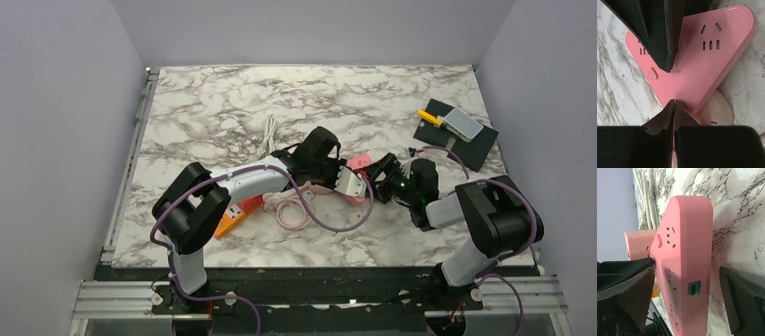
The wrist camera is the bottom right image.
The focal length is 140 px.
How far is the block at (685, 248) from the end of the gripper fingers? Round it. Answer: 0.05 m
